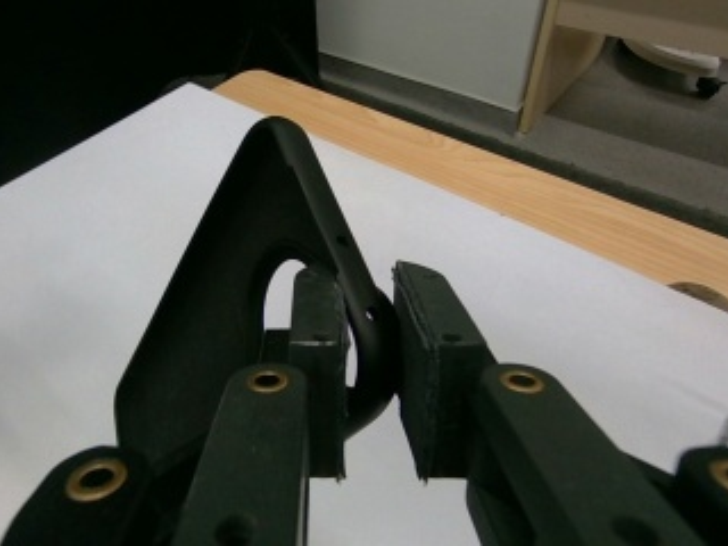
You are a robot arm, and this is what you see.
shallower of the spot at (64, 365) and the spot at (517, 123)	spot at (64, 365)
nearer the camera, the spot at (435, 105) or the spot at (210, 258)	spot at (210, 258)
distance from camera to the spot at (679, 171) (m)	1.41
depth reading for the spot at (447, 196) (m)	0.42
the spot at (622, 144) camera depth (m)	1.50
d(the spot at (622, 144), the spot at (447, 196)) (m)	1.32
